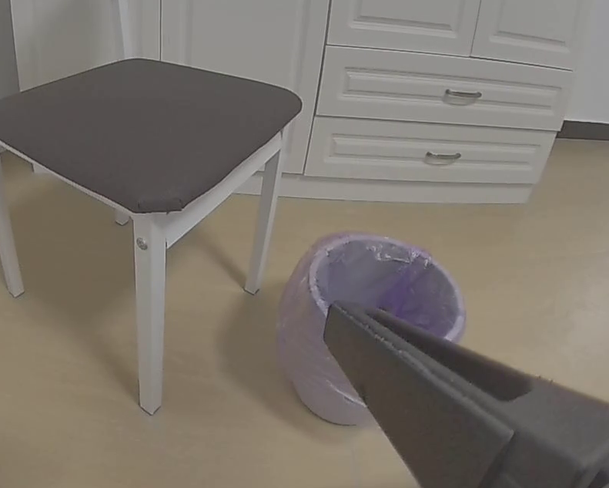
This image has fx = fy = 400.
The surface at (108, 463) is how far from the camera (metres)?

0.544 metres

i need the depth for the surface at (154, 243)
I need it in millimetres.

403 millimetres

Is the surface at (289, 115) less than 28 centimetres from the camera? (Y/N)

N

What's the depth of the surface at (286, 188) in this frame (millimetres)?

1166 millimetres

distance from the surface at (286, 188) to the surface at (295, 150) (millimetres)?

128 millimetres

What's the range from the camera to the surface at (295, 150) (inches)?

42.5 inches

